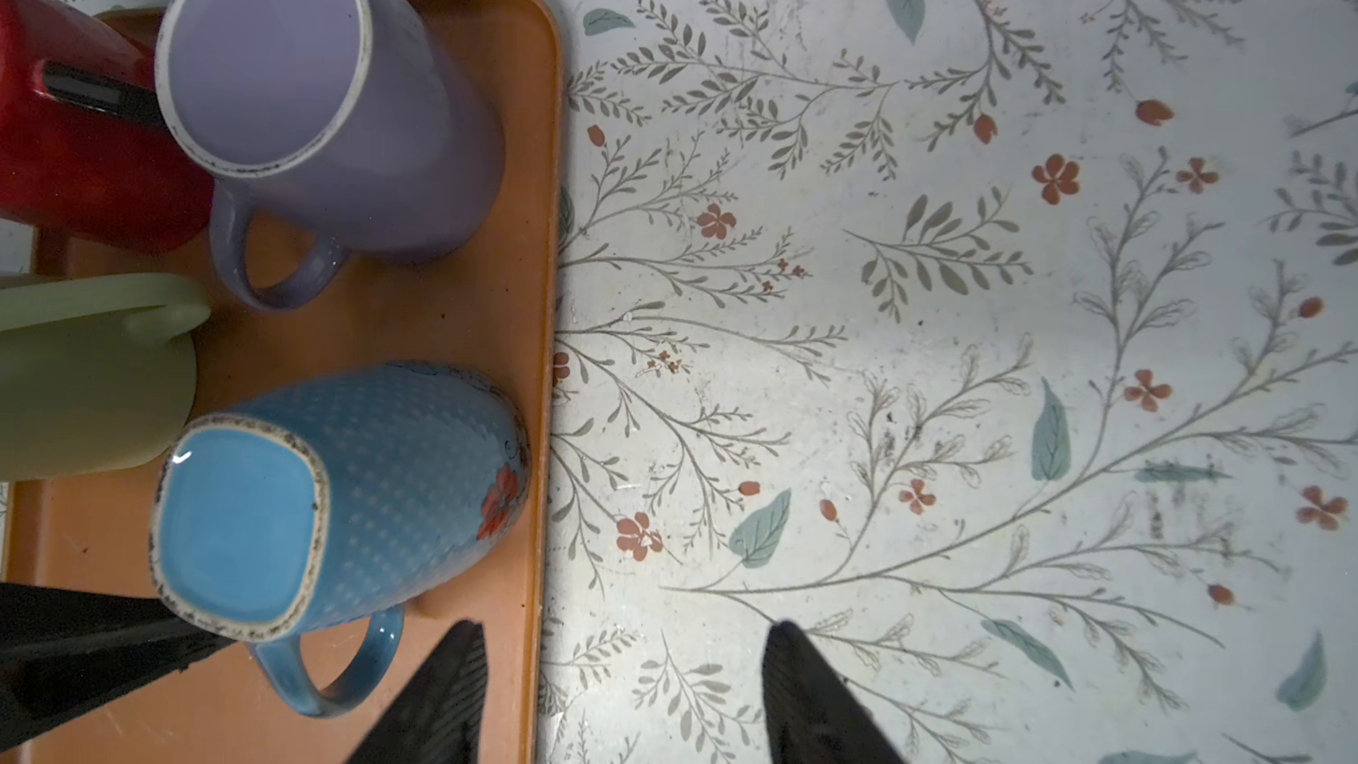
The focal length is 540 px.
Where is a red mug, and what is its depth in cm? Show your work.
Location: (11, 125)
Edges: (16, 221), (69, 6)
Apparent size = √((69 - 16)² + (221 - 6)²) = 221 px
Physical size ≈ 8.0 cm
Depth = focal length · physical size / apparent size = 540 · 8.0 / 221 = 19.5 cm
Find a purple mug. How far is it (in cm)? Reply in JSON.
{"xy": [351, 125], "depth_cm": 15.6}
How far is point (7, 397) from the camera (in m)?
0.191
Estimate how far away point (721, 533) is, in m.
0.217
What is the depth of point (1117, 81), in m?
0.202
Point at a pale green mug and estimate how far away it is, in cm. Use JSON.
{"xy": [27, 374], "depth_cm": 19.6}
